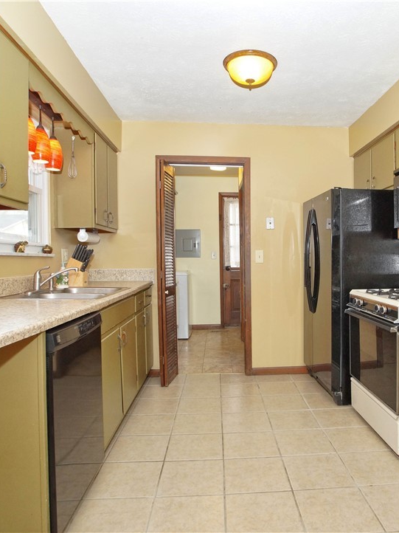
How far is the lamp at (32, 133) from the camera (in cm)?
220.0
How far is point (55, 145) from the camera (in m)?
2.323
